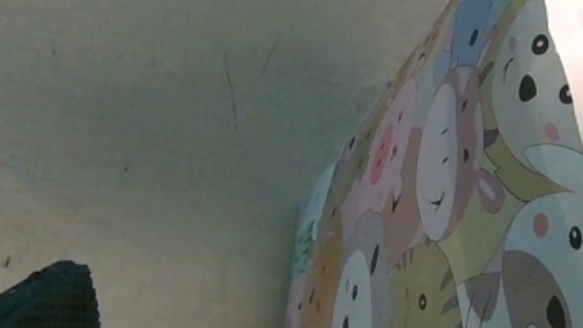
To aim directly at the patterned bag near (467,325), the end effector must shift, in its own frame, down.
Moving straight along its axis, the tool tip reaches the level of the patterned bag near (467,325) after 4.5 cm.
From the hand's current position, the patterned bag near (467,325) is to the right.
